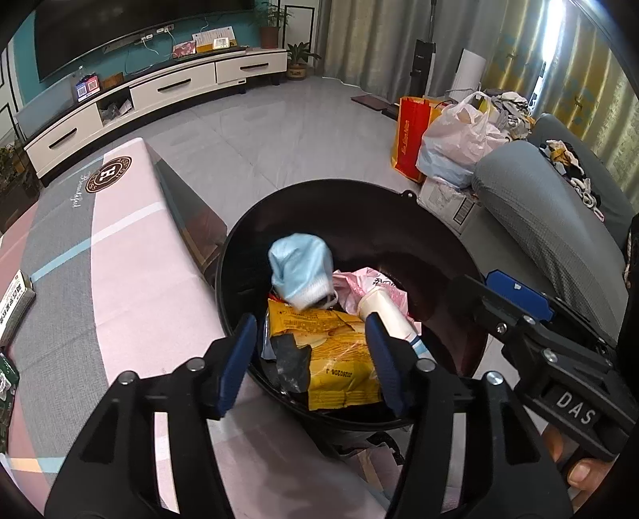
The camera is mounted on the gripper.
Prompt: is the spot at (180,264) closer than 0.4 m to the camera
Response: yep

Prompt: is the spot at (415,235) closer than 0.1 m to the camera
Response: nope

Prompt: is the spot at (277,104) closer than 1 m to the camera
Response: nope

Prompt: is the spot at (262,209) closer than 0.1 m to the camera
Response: nope

